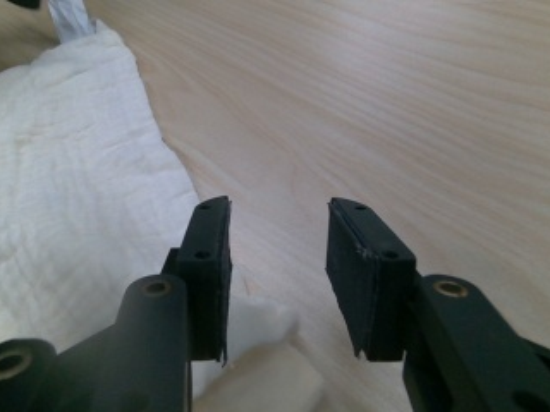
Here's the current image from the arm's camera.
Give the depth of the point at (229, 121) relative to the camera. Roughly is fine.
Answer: 21cm
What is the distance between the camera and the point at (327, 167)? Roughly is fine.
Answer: 18cm
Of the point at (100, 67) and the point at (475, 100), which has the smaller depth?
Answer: the point at (475, 100)
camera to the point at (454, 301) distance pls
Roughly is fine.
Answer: 7cm
